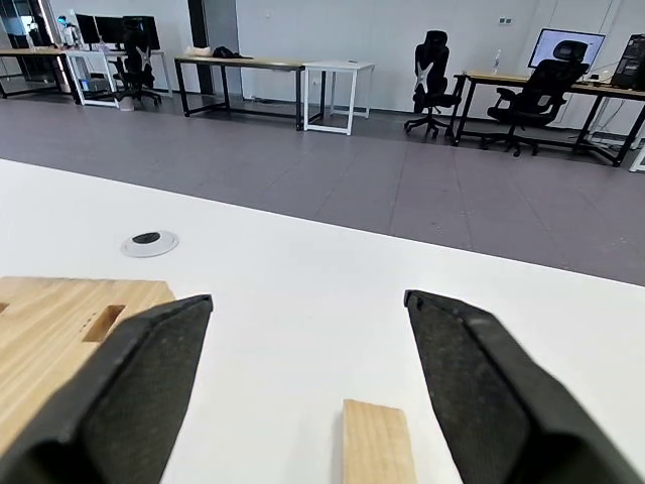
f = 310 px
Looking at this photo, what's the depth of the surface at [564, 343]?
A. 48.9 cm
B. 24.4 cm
B. 24.4 cm
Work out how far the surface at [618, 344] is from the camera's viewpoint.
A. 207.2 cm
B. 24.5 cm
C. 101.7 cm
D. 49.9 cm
B. 24.5 cm
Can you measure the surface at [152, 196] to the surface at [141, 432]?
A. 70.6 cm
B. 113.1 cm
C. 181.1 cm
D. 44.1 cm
D. 44.1 cm
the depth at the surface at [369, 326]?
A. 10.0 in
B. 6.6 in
A. 10.0 in
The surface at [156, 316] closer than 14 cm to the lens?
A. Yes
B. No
A. Yes
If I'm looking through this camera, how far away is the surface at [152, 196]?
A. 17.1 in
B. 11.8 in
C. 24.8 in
A. 17.1 in
